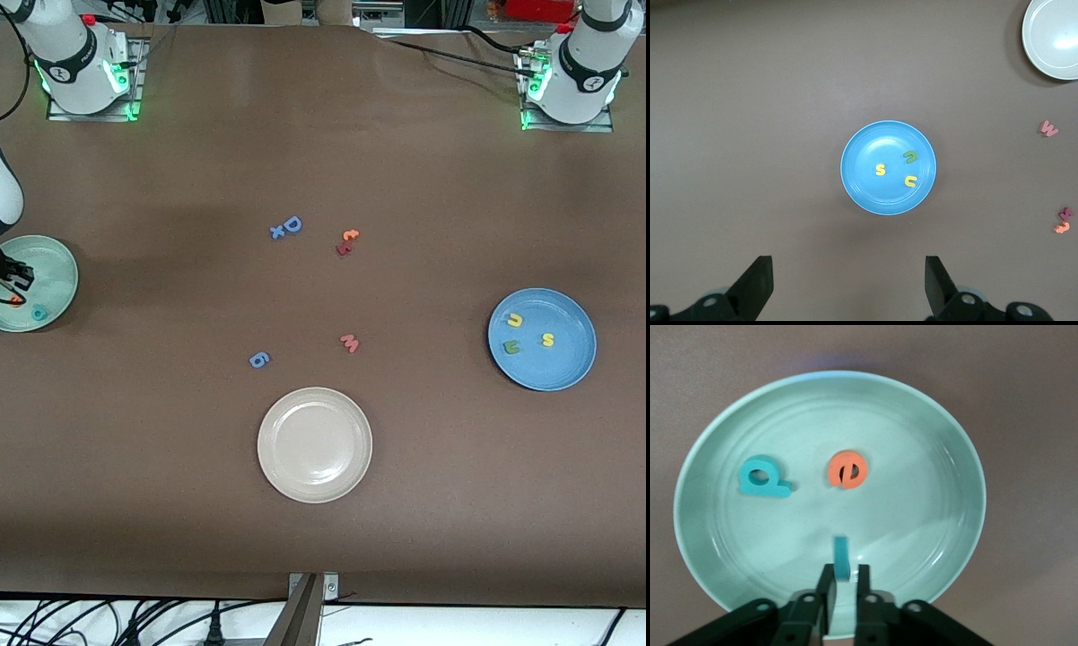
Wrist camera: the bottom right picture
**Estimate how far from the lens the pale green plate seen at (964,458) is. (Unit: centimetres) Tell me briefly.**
16.5 centimeters, roughly.

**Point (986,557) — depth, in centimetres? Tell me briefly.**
Looks like 23.4 centimeters.

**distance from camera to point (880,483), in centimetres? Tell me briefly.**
Close to 18.3 centimeters.

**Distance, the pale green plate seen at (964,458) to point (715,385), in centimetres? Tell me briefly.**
Roughly 15.6 centimeters in a straight line.

